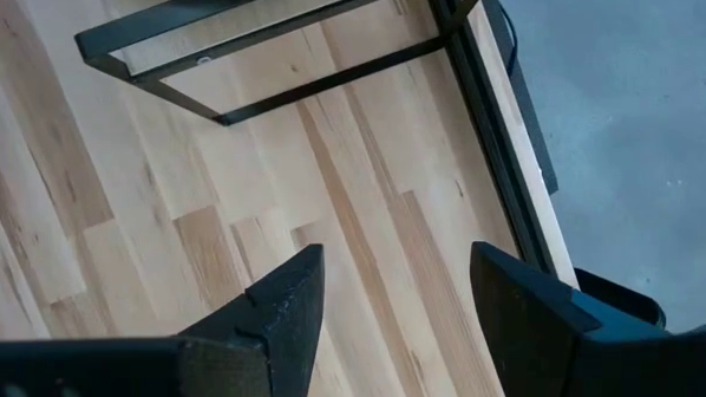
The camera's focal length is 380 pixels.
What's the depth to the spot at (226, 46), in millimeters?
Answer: approx. 189mm
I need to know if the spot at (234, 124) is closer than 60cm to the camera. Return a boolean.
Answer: true
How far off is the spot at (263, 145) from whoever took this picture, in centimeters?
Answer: approx. 33.2cm
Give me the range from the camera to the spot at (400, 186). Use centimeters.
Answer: approx. 33.7cm
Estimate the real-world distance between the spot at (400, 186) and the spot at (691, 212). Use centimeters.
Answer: approx. 137.5cm
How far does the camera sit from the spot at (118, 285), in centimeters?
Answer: approx. 33.4cm
